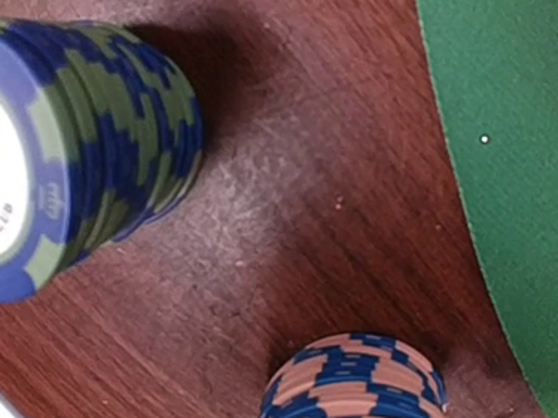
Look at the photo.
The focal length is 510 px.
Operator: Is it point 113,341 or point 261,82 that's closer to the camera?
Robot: point 261,82
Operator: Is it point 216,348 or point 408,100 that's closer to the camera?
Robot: point 408,100
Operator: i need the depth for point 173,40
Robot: ~9.5 cm
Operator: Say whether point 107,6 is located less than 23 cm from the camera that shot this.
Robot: yep
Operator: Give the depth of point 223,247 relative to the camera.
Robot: ~10.6 cm
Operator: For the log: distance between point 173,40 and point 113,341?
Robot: ~7.3 cm
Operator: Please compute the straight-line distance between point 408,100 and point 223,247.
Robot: ~4.8 cm
